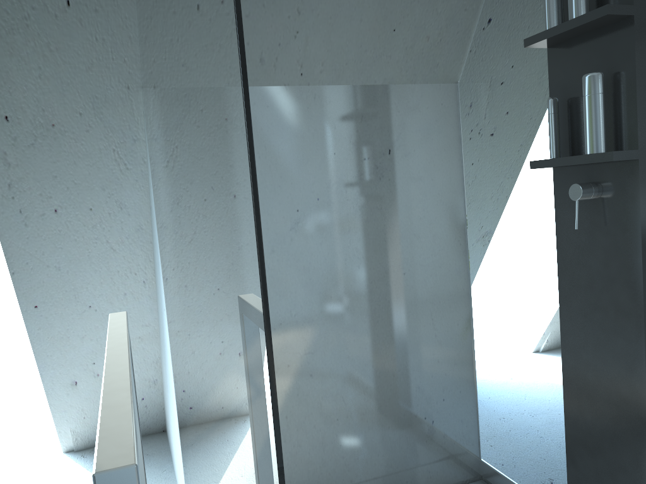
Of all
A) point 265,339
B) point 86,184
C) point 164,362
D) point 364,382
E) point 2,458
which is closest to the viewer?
point 265,339

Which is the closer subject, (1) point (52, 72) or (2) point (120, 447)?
(2) point (120, 447)

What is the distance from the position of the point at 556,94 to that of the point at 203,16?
3.64 feet

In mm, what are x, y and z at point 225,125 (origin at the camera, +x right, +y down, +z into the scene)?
(-82, -98, 471)

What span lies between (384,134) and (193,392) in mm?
1067

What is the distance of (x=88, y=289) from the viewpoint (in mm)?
1912

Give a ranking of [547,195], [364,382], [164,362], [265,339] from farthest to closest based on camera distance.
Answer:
1. [164,362]
2. [364,382]
3. [547,195]
4. [265,339]

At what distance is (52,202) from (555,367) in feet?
5.02

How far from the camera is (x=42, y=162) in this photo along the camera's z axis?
5.15ft

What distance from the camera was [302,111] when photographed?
5.52ft

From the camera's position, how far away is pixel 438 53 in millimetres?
1760

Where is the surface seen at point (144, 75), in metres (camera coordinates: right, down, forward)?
(-0.43, -0.40, 1.35)

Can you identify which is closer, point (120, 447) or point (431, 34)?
point (120, 447)

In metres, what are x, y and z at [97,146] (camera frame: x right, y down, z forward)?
(-0.64, -0.27, 1.59)

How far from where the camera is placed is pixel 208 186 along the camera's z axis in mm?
595

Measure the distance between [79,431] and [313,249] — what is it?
1.45 metres

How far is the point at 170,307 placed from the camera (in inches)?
55.1

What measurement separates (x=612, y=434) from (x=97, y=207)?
1.54 m

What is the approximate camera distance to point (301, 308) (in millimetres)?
1716

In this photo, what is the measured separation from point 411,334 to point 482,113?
0.75 meters

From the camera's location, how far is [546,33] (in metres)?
1.29

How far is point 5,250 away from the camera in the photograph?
5.61 feet
